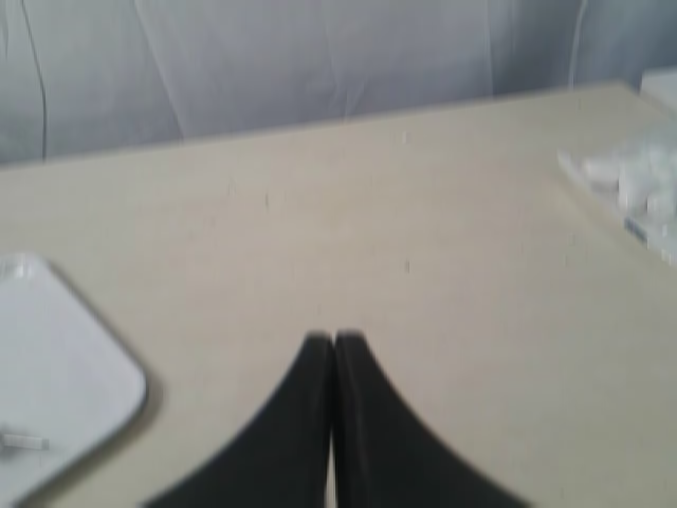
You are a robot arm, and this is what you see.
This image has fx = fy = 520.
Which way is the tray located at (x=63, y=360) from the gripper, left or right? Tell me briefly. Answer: Going by the photo, left.
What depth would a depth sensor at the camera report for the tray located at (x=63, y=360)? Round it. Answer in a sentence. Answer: That's 15 inches.
